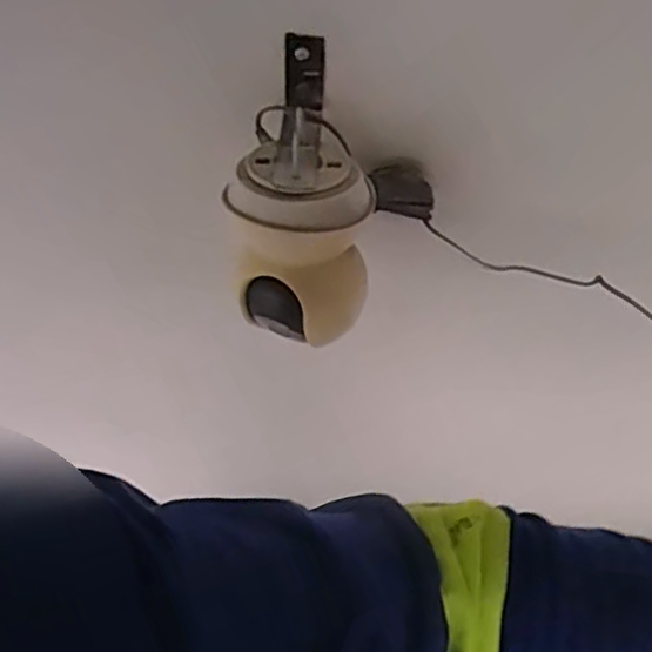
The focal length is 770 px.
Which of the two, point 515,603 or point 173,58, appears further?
point 173,58

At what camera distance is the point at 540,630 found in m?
0.299

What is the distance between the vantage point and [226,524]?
0.280 meters

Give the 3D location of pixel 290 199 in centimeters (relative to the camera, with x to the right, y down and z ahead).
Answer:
(-1.7, -6.5, 40.9)

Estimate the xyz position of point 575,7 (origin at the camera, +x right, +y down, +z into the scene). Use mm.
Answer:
(167, -212, 512)

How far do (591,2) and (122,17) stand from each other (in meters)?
0.311

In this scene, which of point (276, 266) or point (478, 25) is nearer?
point (276, 266)

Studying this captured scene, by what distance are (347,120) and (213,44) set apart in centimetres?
11.1

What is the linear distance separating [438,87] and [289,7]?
139mm

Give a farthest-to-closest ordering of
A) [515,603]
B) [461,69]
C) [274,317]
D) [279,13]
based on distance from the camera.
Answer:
1. [461,69]
2. [274,317]
3. [279,13]
4. [515,603]

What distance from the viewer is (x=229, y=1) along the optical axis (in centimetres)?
39.3

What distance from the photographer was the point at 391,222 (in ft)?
1.639

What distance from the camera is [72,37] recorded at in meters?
0.385

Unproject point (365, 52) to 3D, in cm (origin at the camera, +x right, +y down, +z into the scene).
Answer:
(2.6, -16.6, 47.8)

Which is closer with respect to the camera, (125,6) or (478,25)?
(125,6)

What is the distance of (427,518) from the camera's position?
313 mm

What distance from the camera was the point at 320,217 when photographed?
16.12 inches

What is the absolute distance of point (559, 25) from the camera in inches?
20.38

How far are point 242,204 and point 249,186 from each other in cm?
1.1

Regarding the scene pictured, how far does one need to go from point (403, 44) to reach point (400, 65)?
0.014 metres

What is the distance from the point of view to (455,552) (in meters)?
0.307

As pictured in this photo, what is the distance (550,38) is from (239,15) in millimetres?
226

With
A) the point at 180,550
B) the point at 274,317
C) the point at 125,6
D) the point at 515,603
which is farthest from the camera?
the point at 274,317
